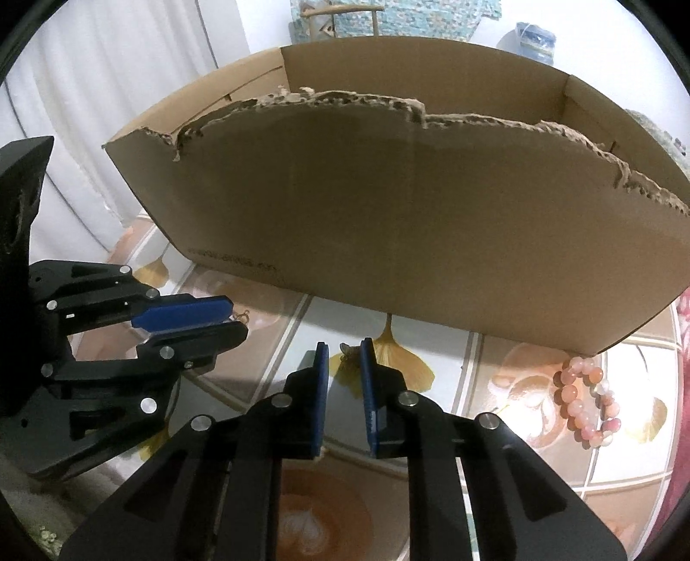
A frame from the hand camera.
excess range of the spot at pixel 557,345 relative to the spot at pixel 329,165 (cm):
4.0
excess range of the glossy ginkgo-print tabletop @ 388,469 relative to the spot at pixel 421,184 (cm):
3.4
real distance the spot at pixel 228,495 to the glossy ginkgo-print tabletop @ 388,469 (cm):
8.1
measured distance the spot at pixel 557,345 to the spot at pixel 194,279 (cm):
23.7
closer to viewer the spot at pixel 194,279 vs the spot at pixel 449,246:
spot at pixel 449,246
